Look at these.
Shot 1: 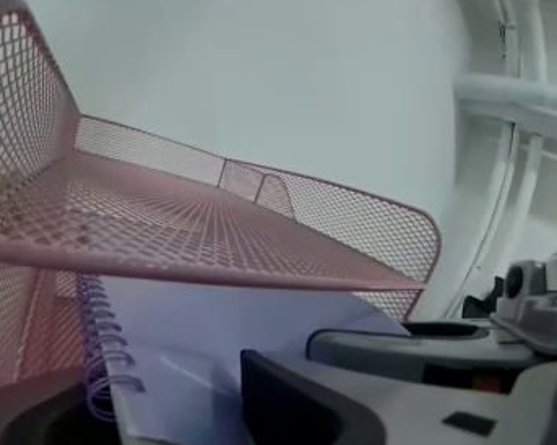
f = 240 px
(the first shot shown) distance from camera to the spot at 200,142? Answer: That's 20.8 inches.
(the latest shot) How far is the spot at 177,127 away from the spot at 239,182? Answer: Looks like 8.8 inches.
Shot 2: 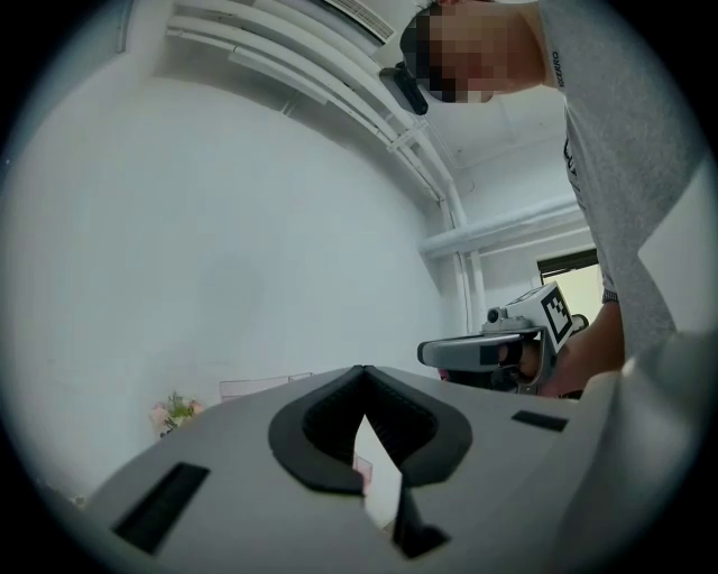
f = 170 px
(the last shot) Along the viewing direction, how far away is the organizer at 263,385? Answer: About 18.1 inches from the camera.
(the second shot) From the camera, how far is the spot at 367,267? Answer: Approximately 46.5 inches.
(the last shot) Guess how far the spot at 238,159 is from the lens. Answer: 25.8 inches, roughly.
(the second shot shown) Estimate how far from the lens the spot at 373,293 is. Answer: I'd estimate 46.2 inches.
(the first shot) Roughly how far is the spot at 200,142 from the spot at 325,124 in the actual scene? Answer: It comes to 16.3 inches.
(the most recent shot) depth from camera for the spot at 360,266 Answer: Looks like 44.7 inches.
